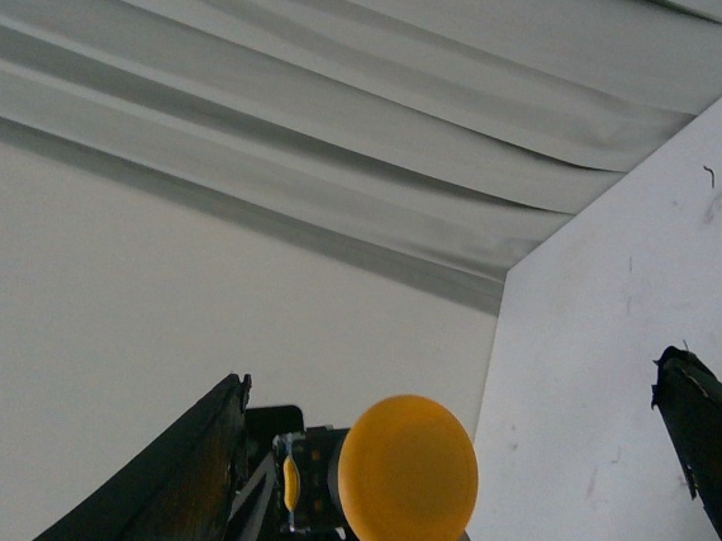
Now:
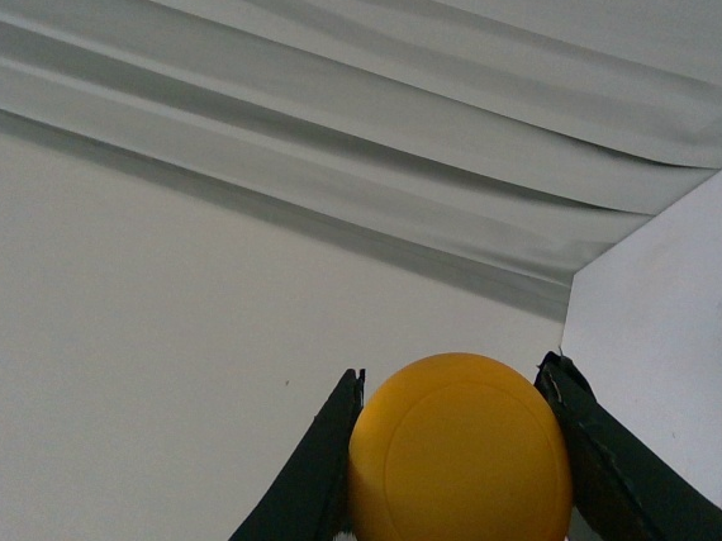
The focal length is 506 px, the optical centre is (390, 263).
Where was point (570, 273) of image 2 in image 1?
[504, 269]
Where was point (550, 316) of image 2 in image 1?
[486, 310]
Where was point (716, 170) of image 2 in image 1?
[624, 173]
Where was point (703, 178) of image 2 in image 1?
[614, 180]
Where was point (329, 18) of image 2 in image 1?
[279, 21]
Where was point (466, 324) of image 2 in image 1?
[408, 317]
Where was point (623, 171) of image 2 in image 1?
[546, 172]
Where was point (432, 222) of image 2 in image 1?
[376, 219]
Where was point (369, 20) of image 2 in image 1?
[315, 25]
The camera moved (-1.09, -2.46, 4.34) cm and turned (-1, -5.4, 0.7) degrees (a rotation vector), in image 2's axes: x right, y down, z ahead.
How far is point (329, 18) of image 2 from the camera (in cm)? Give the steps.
Match in image 1: (279, 21)
Lens distortion: small
Without the rotation = (279, 21) rotated by (1, 5.4, -0.7) degrees = (324, 15)
Shift in x = 324 - 329 = -5 px, too small to triangulate
Depth by eye ≈ 47.3 cm
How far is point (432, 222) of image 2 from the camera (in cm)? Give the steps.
Match in image 1: (376, 219)
Lens distortion: small
Without the rotation = (376, 219) rotated by (1, 5.4, -0.7) degrees = (423, 210)
Shift in y = 210 - 222 = -12 px
Pixels from centre = 210 - 263 = -53 px
Depth = (focal length * move down - pixels from centre * move ahead) / shift = (506 * (-2.46) - (-53) * 4.34) / (-12) = (-1244.76 - (-230.02)) / (-12) = -1014.74 / (-12) = 84.6 cm
